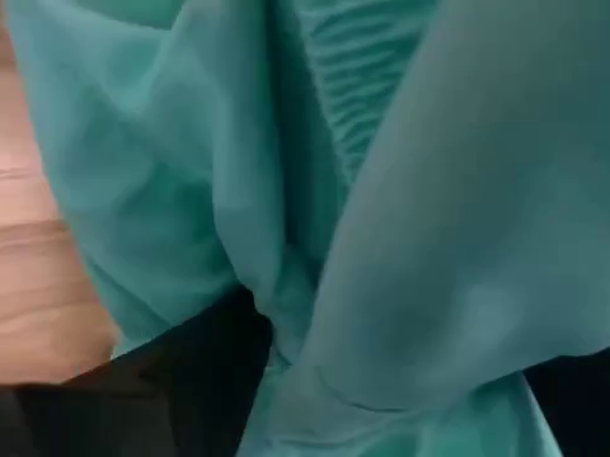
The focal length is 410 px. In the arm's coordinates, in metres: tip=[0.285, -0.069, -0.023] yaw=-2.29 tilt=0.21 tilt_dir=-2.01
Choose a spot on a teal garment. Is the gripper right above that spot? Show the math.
Teal garment: at (482, 217)
Where the gripper would land: (395, 304)
Gap right in the image ≈ 0.000 m
Gap up in the image ≈ 0.035 m
Image right, in the arm's axes = (cos(yaw), sin(yaw)) = (cos(-2.29), sin(-2.29)) = (-0.659, -0.752)
Image up, in the arm's axes = (-sin(yaw), cos(yaw)) = (0.752, -0.659)
Move = gap right * image right + gap up * image up = 0.000 * (-0.659, -0.752) + 0.035 * (0.752, -0.659) = (0.026, -0.023) m
New position = tip + move = (0.285, -0.069) + (0.026, -0.023) = (0.311, -0.092) m
Length of the move = sqrt(0.026^2 + (-0.023)^2) = 0.035 m
Lined up (within 0.02 m)? 0.035 >= 0.02, so no
